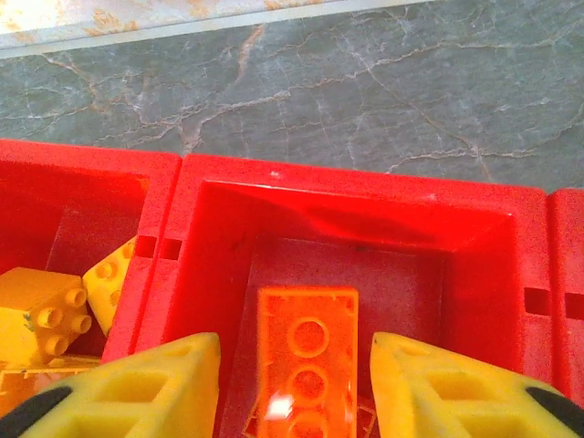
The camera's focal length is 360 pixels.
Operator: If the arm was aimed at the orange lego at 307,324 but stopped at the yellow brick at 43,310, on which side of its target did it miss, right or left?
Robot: Left.
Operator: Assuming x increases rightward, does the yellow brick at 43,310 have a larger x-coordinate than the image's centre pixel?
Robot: No.
